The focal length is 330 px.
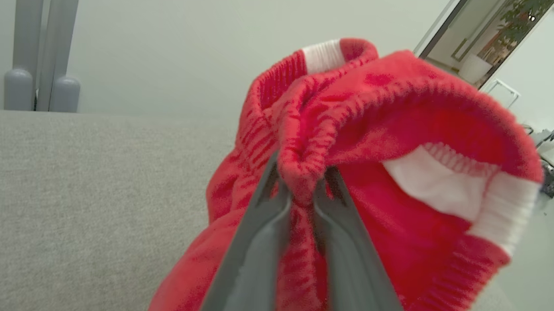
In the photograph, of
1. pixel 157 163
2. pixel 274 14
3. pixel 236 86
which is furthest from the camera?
pixel 236 86

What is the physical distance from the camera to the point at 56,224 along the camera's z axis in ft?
0.795

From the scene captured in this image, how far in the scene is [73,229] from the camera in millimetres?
246

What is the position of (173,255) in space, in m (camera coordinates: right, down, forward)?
(-0.083, 0.080, 0.265)

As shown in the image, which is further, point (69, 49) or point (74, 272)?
point (69, 49)

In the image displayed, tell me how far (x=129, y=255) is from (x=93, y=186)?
75 millimetres

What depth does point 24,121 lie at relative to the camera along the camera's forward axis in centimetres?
31.4

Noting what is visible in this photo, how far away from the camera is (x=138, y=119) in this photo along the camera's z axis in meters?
0.394

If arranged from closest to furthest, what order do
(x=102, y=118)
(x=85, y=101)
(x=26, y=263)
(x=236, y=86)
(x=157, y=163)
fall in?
(x=26, y=263), (x=157, y=163), (x=102, y=118), (x=85, y=101), (x=236, y=86)

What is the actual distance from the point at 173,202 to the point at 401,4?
2.831 feet

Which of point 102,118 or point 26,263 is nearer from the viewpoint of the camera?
point 26,263

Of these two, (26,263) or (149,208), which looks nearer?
(26,263)

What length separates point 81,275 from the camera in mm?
224

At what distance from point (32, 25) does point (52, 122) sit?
0.292 metres

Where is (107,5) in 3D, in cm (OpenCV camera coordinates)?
(-28.0, -24.9, 52.8)

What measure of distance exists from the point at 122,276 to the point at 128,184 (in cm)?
9.1

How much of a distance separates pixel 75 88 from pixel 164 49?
0.175m

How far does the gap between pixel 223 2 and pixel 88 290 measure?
560 millimetres

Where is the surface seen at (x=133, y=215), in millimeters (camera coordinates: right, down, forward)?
(-121, 51, 278)

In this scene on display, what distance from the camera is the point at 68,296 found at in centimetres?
21.1

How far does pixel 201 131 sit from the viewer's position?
42.5 centimetres

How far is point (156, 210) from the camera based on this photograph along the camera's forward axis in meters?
0.291

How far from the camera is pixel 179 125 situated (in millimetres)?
416
